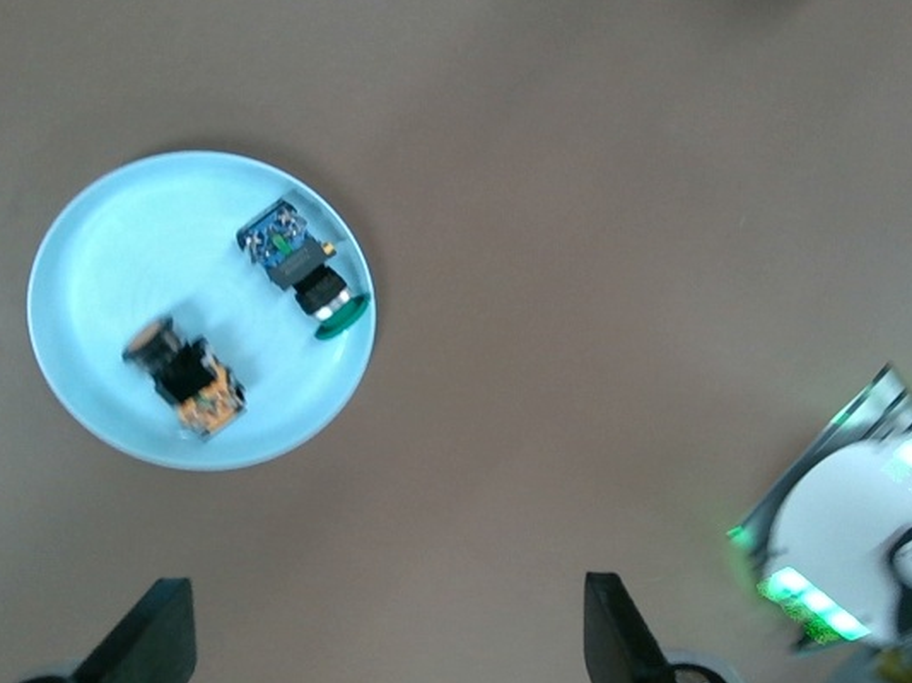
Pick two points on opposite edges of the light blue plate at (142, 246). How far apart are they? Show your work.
Physical span ~ 18.5 cm
Edges: (201, 152), (201, 470)
Apparent span = 470 - 152 = 318 px
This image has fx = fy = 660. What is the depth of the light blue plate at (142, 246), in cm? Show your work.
Depth = focal length * physical span / apparent span = 660 * 18.5 / 318 = 38.4 cm
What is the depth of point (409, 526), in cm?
47.3
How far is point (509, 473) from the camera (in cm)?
48.3
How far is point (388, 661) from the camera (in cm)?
50.7
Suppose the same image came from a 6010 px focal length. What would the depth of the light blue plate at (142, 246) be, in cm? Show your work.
Depth = focal length * physical span / apparent span = 6010 * 18.5 / 318 = 349.6 cm
